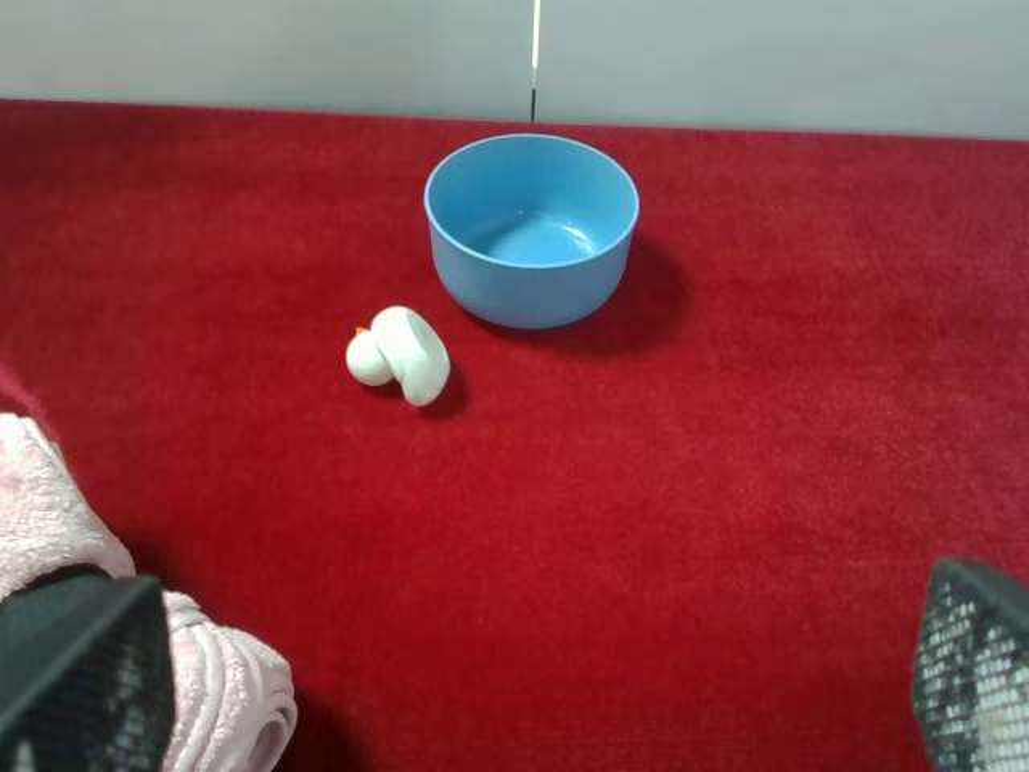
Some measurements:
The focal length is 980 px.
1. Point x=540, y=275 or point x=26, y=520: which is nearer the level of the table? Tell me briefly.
It's point x=540, y=275.
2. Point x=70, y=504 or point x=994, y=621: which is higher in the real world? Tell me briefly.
Point x=994, y=621 is higher.
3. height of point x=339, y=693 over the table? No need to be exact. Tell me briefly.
It's 0 mm up.
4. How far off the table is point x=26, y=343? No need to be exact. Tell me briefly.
Its height is 0 mm.
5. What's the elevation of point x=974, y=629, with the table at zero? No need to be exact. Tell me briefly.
It's 289 mm up.
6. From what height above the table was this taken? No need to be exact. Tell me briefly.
The camera is at 380 mm.
